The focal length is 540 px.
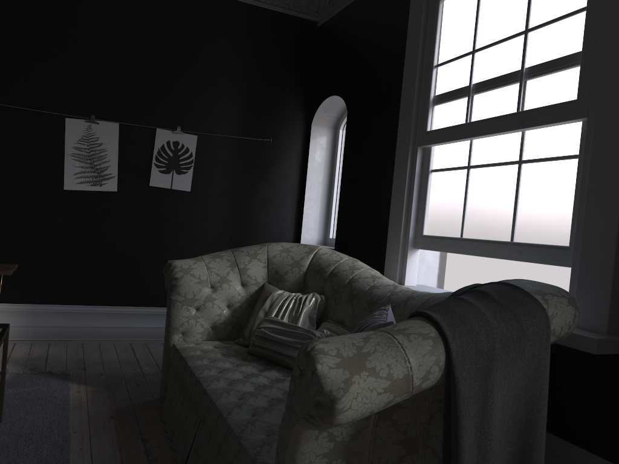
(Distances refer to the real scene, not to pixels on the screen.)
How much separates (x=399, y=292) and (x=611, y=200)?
3.88 feet

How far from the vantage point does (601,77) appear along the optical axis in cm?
246

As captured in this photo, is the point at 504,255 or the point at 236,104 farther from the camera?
the point at 236,104

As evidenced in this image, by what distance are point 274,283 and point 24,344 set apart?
2.53 m

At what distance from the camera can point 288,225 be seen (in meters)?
5.89

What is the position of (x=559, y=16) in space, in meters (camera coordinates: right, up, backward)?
(1.29, 1.17, -2.77)

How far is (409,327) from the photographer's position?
1.53m

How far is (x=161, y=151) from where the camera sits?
5.28 m

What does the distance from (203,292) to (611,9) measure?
9.19 ft

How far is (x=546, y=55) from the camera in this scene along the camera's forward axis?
111 inches

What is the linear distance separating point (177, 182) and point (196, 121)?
644 millimetres

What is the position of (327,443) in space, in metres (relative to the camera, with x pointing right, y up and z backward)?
(0.05, -0.58, -1.56)

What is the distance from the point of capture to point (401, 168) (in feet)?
12.8

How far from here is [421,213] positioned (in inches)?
149

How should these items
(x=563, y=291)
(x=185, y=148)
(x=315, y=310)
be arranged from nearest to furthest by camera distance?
(x=563, y=291)
(x=315, y=310)
(x=185, y=148)

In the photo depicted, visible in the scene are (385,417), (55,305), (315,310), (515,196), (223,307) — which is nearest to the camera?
(385,417)

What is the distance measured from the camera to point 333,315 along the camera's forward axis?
3410 mm

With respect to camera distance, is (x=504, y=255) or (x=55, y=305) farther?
(x=55, y=305)

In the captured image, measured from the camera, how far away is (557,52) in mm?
2764

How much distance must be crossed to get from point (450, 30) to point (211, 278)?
2329 millimetres

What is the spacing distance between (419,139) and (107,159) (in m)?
3.00

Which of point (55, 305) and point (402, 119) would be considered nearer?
point (402, 119)

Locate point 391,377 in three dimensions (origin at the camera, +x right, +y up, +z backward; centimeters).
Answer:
(21, -35, -140)
